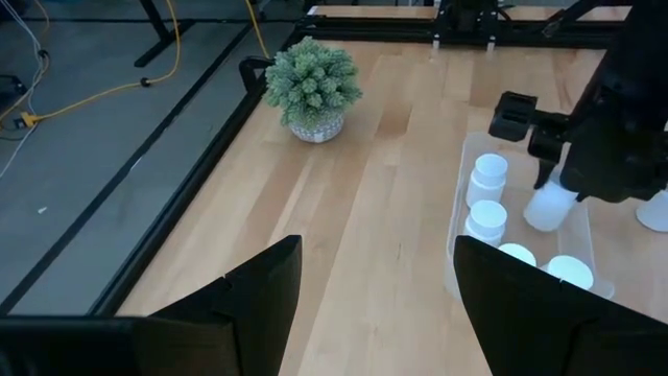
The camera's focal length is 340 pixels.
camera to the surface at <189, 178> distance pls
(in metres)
0.534 m
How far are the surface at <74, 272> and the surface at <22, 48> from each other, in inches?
127.9 in
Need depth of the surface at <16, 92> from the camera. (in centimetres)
281.9 cm
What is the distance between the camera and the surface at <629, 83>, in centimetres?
25.3 cm
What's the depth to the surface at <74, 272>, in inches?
62.4 in
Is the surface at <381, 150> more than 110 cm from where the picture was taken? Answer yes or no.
No
